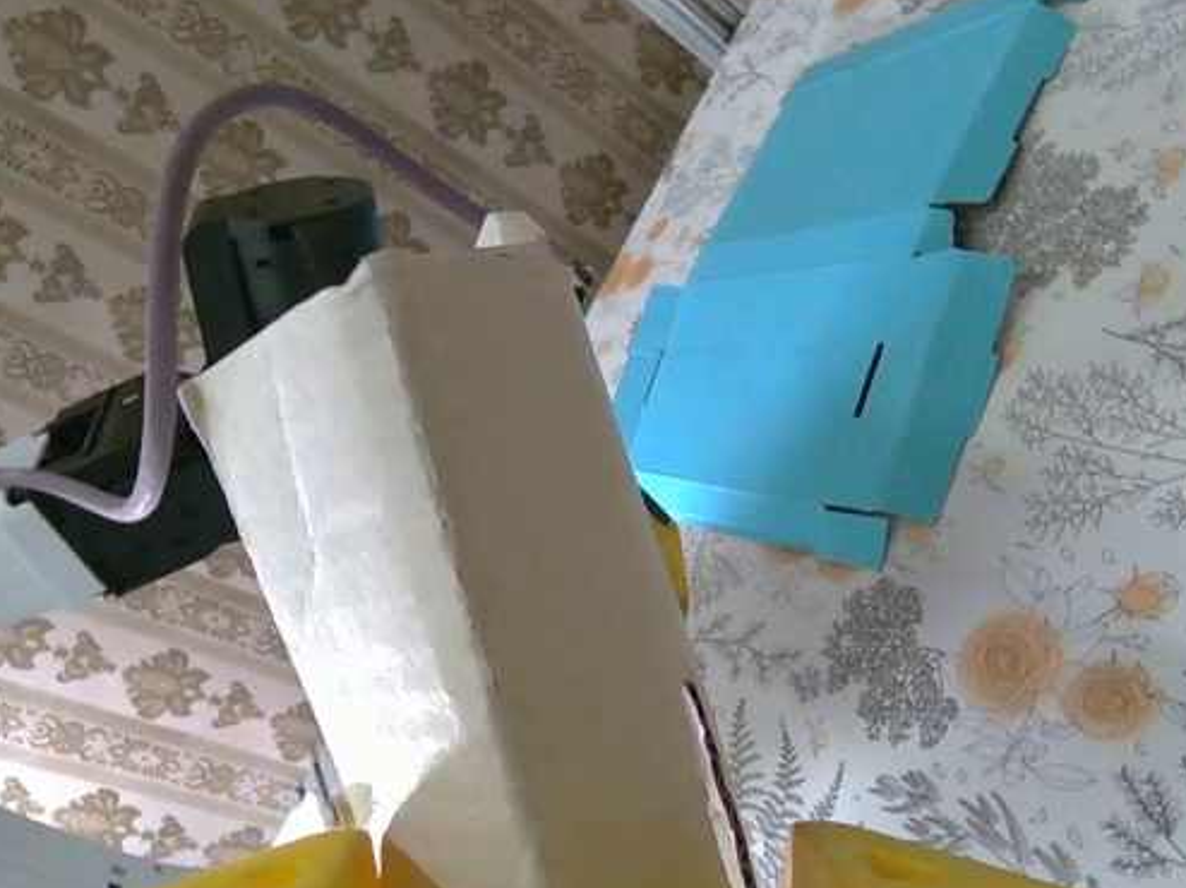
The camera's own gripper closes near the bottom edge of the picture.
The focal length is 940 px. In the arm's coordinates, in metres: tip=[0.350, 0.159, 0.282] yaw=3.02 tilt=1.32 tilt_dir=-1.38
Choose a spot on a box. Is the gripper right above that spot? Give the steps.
Box: at (517, 658)
Spot straight below the gripper: (583, 869)
Offset right in the image ≈ 0.014 m, after correcting for the viewing angle (in raw pixels, the point is left of the landing spot)
Offset up in the image ≈ 0.011 m
Image right, in the arm's axes = (cos(yaw), sin(yaw)) = (cos(3.02), sin(3.02)) = (-0.993, 0.121)
Image up, in the arm's axes = (-sin(yaw), cos(yaw)) = (-0.121, -0.993)
Move = offset right × image right + offset up × image up = 0.014 × (-0.993, 0.121) + 0.011 × (-0.121, -0.993) = (-0.015, -0.009) m
New position = tip + move = (0.350, 0.159) + (-0.015, -0.009) = (0.335, 0.150) m
Distance to move = √((-0.015)² + (-0.009)²) = 0.017 m
Lined up (within 0.02 m)? 0.017 < 0.02, so yes
